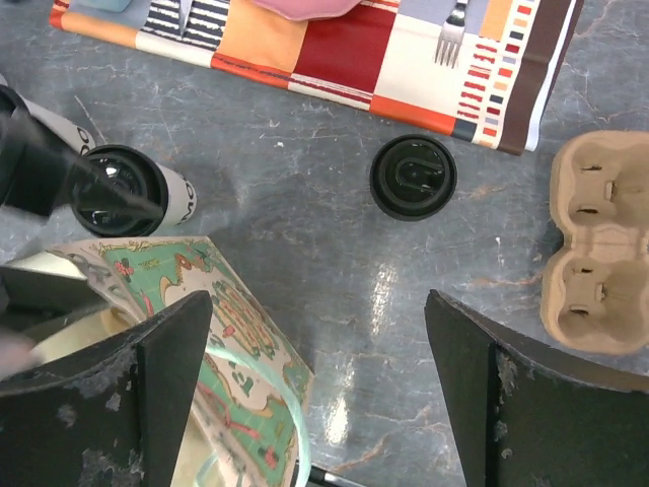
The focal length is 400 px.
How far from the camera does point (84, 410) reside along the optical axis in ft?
0.232

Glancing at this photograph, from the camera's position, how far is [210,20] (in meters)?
0.448

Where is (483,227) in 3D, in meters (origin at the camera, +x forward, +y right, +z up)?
(0.441, 0.179, 0.018)

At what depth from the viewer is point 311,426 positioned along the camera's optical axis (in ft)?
1.549

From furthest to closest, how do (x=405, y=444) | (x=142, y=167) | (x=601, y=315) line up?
(x=405, y=444), (x=601, y=315), (x=142, y=167)

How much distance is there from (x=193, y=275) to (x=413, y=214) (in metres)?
0.223

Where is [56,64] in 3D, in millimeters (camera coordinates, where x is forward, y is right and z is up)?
(471, -320, 216)

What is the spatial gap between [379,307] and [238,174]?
22.5 cm

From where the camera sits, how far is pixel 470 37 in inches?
16.79

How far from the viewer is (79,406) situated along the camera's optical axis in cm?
6.9

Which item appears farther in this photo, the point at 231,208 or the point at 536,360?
the point at 231,208

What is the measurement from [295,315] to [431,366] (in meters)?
0.168

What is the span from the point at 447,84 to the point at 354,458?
44.3 centimetres

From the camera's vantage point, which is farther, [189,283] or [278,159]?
[278,159]

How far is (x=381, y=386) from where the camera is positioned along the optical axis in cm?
46.2

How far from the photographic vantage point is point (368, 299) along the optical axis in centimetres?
45.7

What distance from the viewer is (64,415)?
2.56 inches
